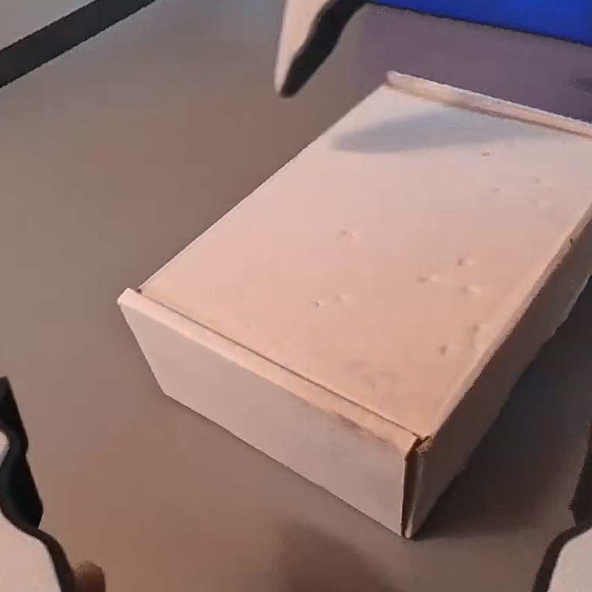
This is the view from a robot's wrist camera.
The depth of pixel [539, 187] is 0.215 m.
The vector from pixel [35, 282] to pixel [15, 37] has a length of 0.277 m.
The scene depth at pixel [21, 58] is 0.461 m.
The camera sees pixel [35, 282] at a depth of 0.288 m.
